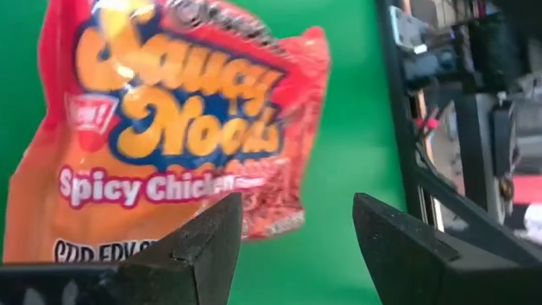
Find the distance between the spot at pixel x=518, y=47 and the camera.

0.279 m.

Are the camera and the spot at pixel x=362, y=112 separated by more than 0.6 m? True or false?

False.

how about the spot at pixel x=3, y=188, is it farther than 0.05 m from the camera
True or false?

True.

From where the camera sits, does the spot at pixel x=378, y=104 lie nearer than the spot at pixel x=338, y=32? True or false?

False.

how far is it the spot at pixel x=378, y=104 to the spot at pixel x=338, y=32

0.107 m.

